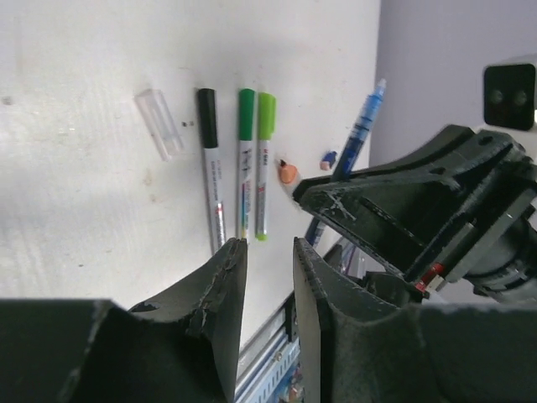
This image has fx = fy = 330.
If you packed items into a bag while scanning the picture left to right, would the green-capped pen located at [267, 101] go in after the blue pen located at [362, 126]? Answer: No.
In a camera frame with z pointing forward, is the z-offset from the green-capped pen located at [267, 101] to the blue pen located at [362, 126] positive or negative? Answer: Negative.
Once the image is turned upside down by a half-turn rotation, is the green-capped pen located at [267, 101] on the left or right of the blue pen located at [362, 126]? Answer: Right.
If the camera may only move in a straight line, which of the green-capped pen located at [267, 101] or the blue pen located at [362, 126] is the longer trip to bump? Answer: The green-capped pen.
Which sideways direction, left or right, would not bring the gripper nearer to the slim pen located at [205, 94] as the camera sees it? Answer: Right.
Would a small rightward shift of the gripper, as seen by the wrist camera, take it away from or toward the slim pen located at [205, 94]? Answer: Away from.
